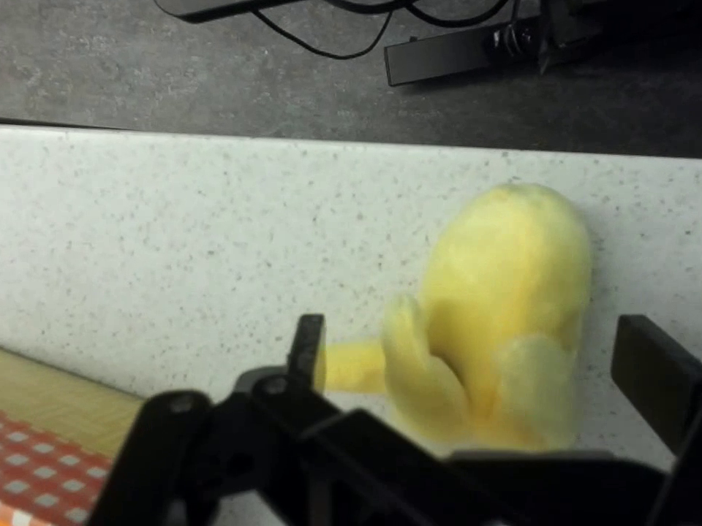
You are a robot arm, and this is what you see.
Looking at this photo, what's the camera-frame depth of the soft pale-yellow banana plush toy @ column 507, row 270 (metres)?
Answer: 0.157 metres
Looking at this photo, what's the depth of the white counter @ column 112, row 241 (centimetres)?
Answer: 25.1 centimetres
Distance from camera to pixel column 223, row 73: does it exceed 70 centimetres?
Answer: Yes
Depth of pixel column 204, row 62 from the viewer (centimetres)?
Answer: 128.5 centimetres
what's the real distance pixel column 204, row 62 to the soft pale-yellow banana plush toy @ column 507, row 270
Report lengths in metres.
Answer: 1.287 metres
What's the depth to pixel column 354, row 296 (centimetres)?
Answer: 22.5 centimetres
